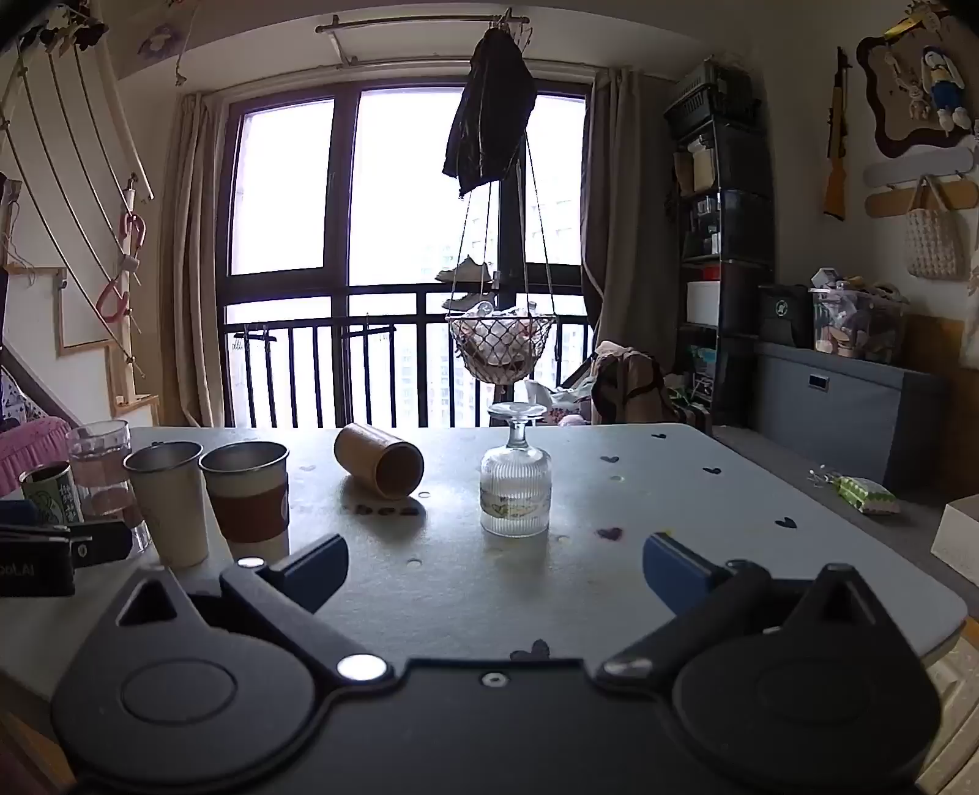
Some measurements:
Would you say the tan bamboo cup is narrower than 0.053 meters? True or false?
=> false
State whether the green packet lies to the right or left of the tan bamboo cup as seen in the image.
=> right
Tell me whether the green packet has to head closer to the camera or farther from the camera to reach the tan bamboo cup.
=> closer
